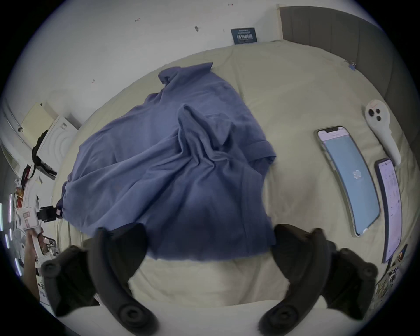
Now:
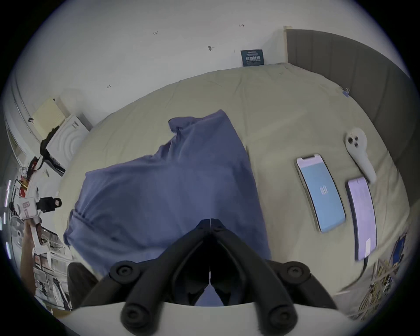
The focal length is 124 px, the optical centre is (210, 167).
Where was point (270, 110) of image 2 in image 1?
[271, 75]
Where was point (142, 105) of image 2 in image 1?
[125, 93]
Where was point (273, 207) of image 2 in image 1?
[295, 204]
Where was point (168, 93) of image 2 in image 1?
[152, 77]
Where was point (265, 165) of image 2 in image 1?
[276, 139]
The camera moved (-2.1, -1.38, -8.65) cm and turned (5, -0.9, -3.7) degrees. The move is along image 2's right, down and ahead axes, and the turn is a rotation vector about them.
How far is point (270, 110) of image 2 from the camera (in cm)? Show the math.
Match in image 1: (271, 75)
Lens distortion: too large to triangulate
Estimated depth ≈ 31.1 cm
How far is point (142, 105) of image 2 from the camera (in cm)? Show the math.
Match in image 1: (125, 93)
Lens distortion: too large to triangulate
Estimated depth ≈ 66.0 cm
